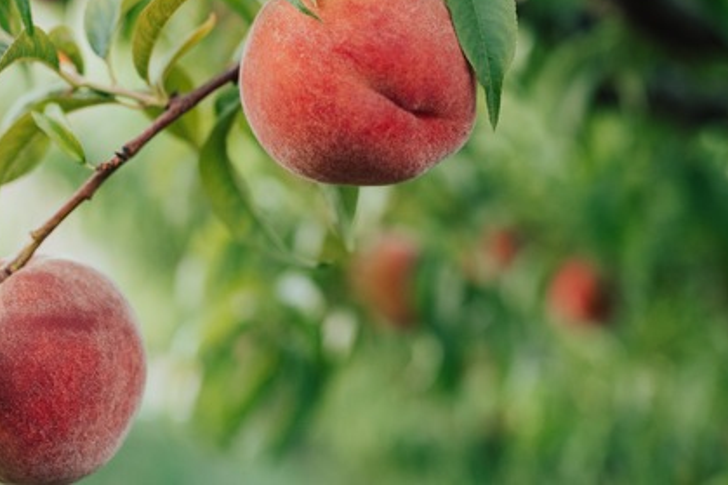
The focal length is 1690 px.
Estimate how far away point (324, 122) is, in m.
0.51
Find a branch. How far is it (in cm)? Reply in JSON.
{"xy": [113, 167], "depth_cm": 52.4}
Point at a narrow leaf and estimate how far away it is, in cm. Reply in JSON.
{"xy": [482, 16], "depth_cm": 51.6}
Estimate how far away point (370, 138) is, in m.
0.51
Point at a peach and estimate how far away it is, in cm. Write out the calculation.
Position in the image: (358, 75)
Opposite edges: (264, 148), (445, 6)
Size in the image = √((445 − 264)² + (148 − 6)²) = 230 px
True size ≈ 7.0 cm
Depth = focal length × true size / size in the image = 1690 × 7.0 / 230 = 51.4 cm
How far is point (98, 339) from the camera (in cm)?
52.1
